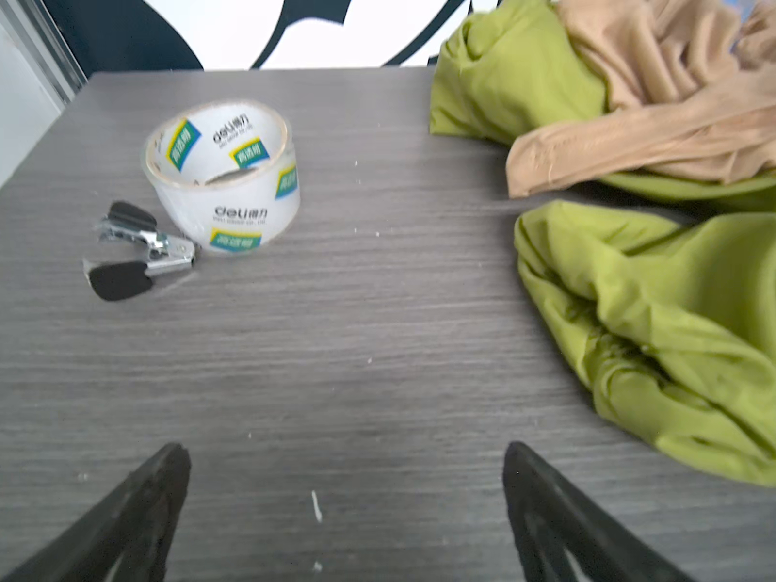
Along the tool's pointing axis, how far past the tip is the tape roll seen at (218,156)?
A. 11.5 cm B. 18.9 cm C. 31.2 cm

B

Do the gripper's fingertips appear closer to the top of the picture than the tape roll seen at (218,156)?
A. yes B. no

B

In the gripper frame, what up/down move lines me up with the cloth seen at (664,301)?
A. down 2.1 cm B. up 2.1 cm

B

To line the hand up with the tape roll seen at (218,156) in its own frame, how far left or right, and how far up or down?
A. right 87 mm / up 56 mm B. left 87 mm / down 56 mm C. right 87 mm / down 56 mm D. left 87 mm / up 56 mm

D

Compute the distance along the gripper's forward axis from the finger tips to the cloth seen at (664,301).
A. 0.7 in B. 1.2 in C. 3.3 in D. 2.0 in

D

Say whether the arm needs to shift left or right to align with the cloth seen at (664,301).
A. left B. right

B

